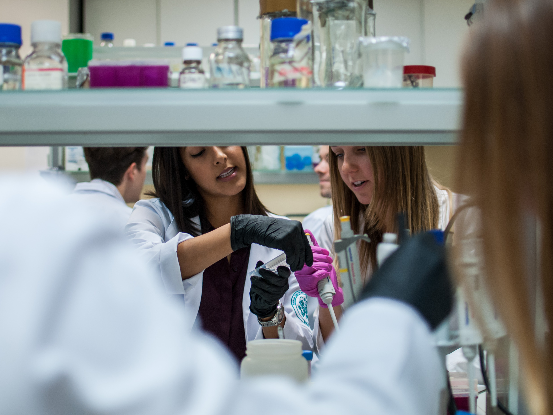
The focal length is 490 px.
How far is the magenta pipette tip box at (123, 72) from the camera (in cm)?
76.0
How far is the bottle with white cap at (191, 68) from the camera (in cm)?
77.9
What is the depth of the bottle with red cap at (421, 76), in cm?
86.2
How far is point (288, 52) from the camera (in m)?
0.767
